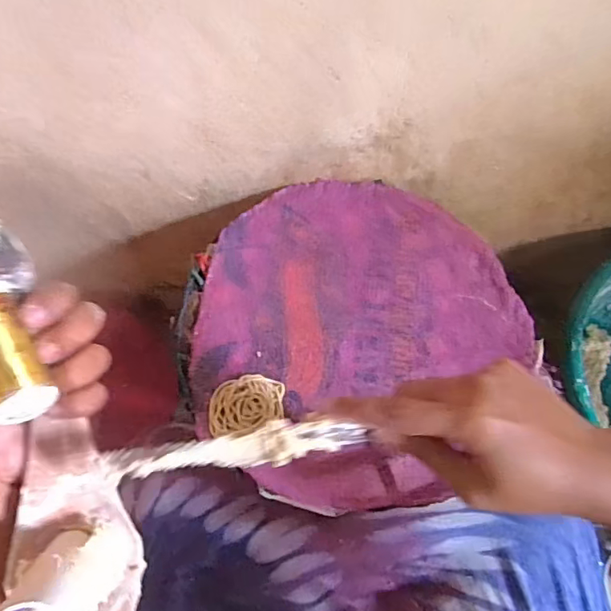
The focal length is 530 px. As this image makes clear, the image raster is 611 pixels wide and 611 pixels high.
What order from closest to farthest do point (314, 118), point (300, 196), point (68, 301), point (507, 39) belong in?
point (68, 301) < point (507, 39) < point (314, 118) < point (300, 196)

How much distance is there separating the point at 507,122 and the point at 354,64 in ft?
0.613

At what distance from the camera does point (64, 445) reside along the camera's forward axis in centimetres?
31.7

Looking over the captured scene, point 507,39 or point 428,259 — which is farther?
point 428,259

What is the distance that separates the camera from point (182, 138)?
561mm

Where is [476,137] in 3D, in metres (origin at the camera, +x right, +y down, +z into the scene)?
(0.186, -0.182, 0.577)

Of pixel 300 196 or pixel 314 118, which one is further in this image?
pixel 300 196

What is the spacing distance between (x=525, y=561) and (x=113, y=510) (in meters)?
0.399

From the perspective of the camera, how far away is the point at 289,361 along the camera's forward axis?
52.2cm

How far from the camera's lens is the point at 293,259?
0.576 metres

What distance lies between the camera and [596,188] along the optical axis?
664mm

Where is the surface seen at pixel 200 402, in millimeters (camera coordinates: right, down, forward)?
(-98, 90, 497)

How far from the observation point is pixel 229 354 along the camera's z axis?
52.7 centimetres

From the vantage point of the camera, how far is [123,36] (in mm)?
460

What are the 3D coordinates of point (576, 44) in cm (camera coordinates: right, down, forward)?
(25.4, -24.5, 49.8)

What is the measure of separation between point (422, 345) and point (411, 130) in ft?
0.750

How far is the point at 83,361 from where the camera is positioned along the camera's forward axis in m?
0.319

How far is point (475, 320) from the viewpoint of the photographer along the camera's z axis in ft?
1.781

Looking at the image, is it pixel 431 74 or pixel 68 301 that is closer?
pixel 68 301

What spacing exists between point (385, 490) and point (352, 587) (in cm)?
13.5

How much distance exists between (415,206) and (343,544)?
0.370m

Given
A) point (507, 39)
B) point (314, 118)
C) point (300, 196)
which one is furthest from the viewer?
point (300, 196)

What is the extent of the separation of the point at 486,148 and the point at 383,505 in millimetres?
396
